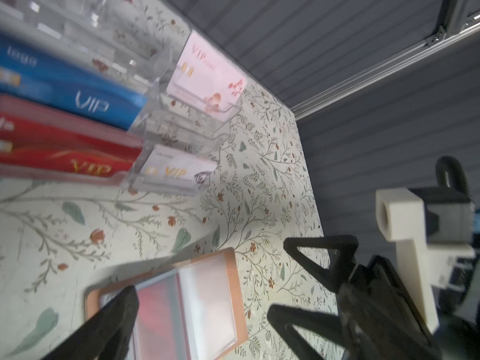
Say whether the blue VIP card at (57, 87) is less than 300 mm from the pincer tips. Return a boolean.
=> true
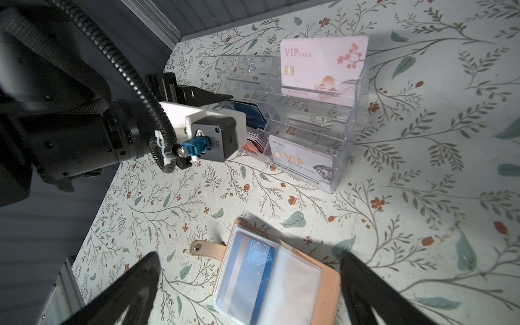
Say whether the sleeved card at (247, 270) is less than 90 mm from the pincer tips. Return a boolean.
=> false
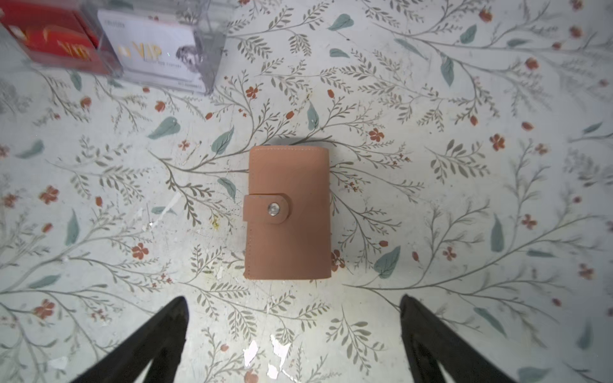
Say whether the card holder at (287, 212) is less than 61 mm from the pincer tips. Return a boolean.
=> false
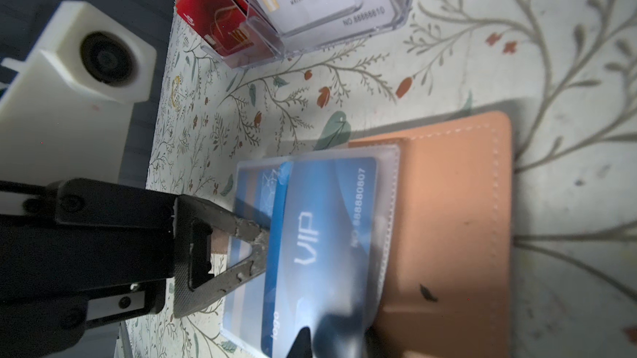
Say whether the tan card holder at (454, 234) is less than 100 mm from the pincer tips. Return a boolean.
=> true
